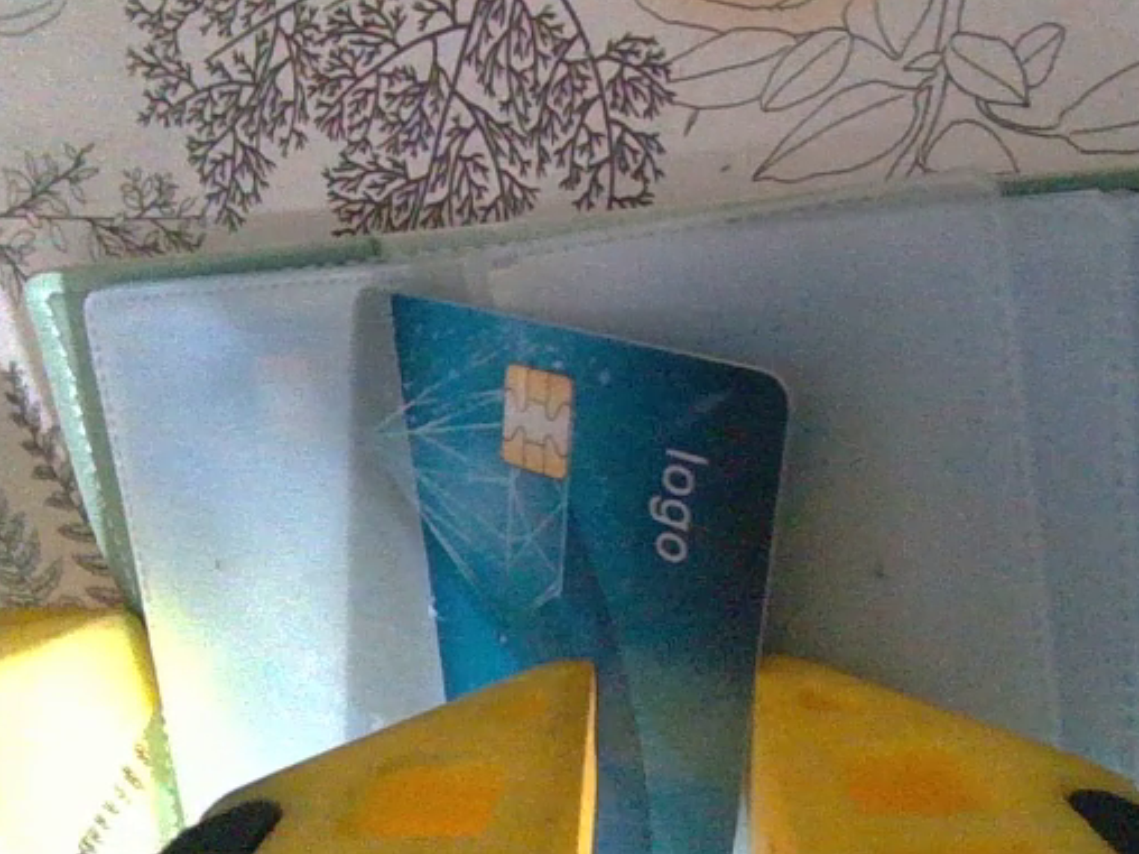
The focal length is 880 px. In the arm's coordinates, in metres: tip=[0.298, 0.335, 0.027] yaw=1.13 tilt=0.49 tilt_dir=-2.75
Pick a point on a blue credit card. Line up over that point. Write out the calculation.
Blue credit card: at (595, 471)
Spot straight below the gripper: (670, 702)
Offset right in the image ≈ -0.007 m
Offset up in the image ≈ 0.025 m
Image right, in the arm's axes = (cos(yaw), sin(yaw)) = (cos(1.13), sin(1.13)) = (0.427, 0.904)
Image up, in the arm's axes = (-sin(yaw), cos(yaw)) = (-0.904, 0.427)
Move = offset right × image right + offset up × image up = -0.007 × (0.427, 0.904) + 0.025 × (-0.904, 0.427) = (-0.026, 0.004) m
New position = tip + move = (0.298, 0.335) + (-0.026, 0.004) = (0.272, 0.339) m
Distance to move = √((-0.026)² + 0.004²) = 0.026 m
Already lined up (within 0.02 m)? 0.026 ≥ 0.02, so no
